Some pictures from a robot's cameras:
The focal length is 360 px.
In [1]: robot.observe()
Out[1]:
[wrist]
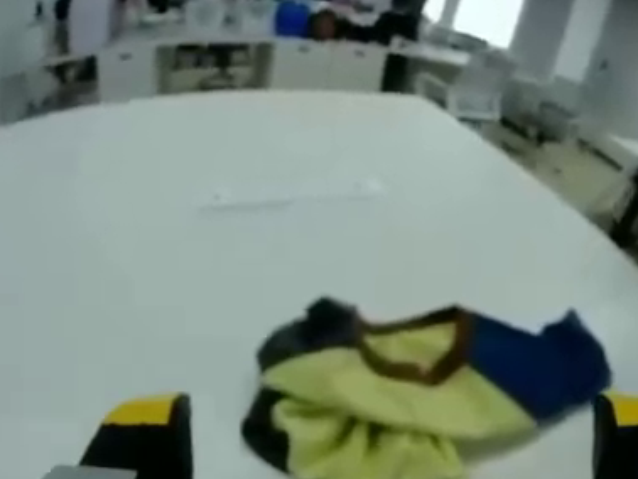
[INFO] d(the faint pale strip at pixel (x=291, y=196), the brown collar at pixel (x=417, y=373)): 35.0 centimetres
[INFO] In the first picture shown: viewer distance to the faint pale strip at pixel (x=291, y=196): 54.8 centimetres
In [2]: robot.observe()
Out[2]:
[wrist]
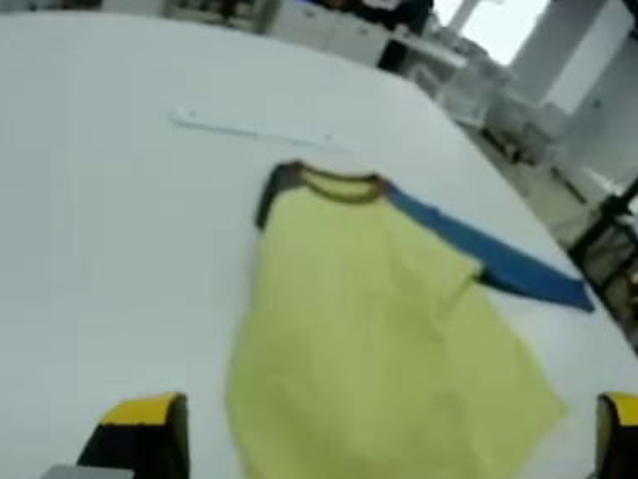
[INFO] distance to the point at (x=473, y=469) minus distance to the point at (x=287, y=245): -12.6 centimetres
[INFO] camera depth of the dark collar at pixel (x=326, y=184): 47.3 centimetres
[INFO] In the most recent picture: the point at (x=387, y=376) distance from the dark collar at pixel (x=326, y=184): 27.1 centimetres
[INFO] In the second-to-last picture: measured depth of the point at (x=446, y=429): 23.7 centimetres
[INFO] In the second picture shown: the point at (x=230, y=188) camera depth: 40.4 centimetres
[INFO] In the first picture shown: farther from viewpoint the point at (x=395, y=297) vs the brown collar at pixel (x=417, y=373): The point at (x=395, y=297)
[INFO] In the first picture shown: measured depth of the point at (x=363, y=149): 72.3 centimetres
